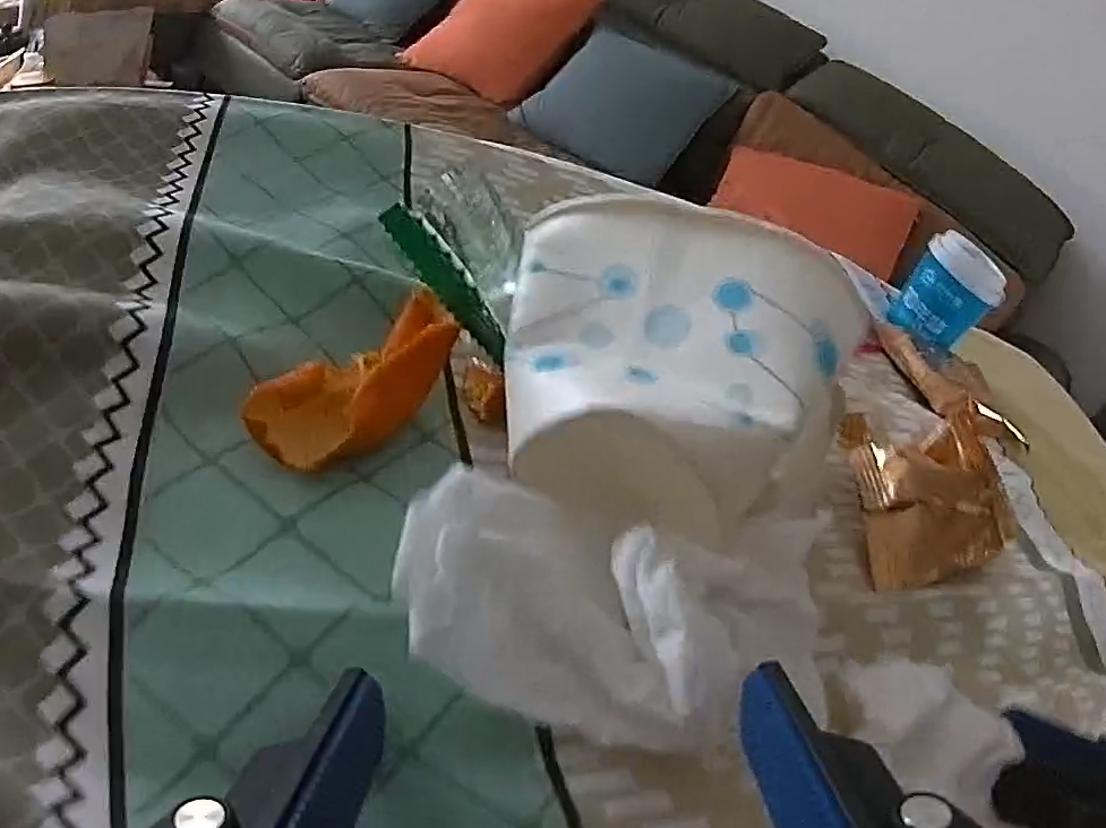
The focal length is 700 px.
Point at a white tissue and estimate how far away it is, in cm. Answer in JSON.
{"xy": [636, 638], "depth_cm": 12.9}
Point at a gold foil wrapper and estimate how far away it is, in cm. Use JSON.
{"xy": [933, 500], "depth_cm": 22.2}
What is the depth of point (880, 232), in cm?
113.1
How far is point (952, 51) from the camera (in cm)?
118.4
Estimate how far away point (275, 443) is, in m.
0.14
